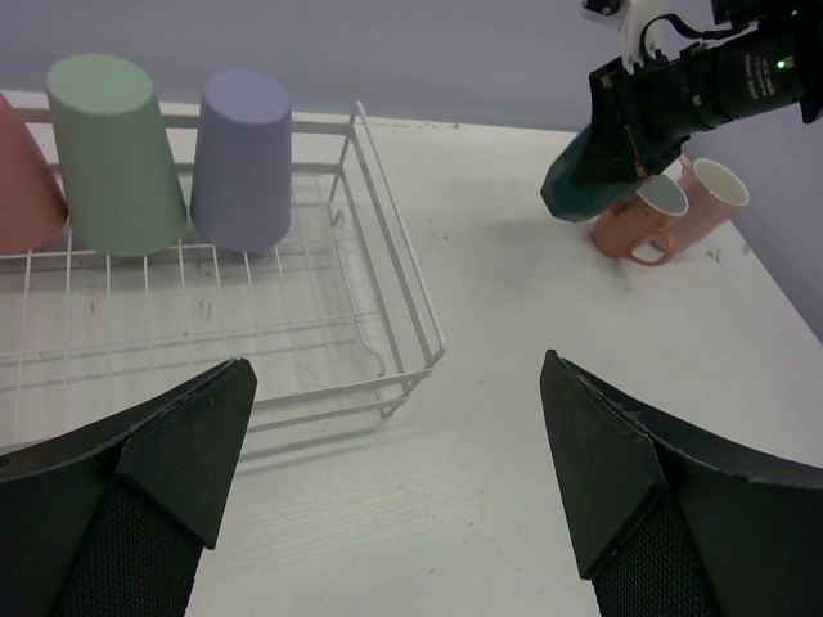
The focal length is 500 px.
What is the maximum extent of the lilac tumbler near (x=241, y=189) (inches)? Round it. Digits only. 6
